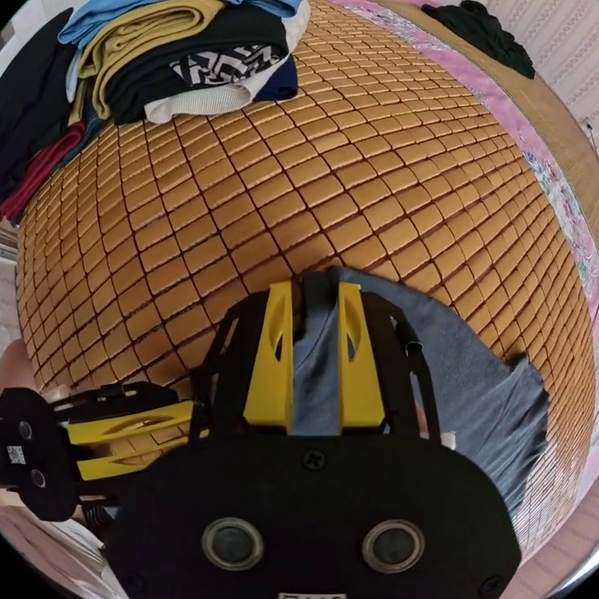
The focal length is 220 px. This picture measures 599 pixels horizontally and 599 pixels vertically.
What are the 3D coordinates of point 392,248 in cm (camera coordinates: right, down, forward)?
(7.2, -3.9, 16.2)

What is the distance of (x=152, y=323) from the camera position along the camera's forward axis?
154mm

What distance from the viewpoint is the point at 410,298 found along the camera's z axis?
15.5 centimetres

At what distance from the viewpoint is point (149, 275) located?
157mm

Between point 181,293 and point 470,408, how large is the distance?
26.1cm

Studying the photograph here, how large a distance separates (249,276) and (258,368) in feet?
0.31

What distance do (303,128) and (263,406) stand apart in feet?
0.71

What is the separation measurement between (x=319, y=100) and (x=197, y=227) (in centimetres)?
17.8

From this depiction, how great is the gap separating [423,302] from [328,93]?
9.13 inches

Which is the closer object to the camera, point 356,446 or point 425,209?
point 356,446

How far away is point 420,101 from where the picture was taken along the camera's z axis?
0.18 metres

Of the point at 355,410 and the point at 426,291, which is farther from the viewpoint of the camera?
the point at 426,291

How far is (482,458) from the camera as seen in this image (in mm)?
148

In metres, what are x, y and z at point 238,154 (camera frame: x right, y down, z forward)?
(-0.055, -0.124, 0.166)

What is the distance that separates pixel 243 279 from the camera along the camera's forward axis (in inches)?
6.22

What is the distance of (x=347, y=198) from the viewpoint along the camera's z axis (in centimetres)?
16.4

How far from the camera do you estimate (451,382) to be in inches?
6.05

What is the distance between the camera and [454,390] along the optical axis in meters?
0.15

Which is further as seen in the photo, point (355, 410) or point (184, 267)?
point (184, 267)

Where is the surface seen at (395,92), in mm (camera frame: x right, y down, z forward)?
(110, -246, 179)

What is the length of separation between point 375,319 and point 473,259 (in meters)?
0.15
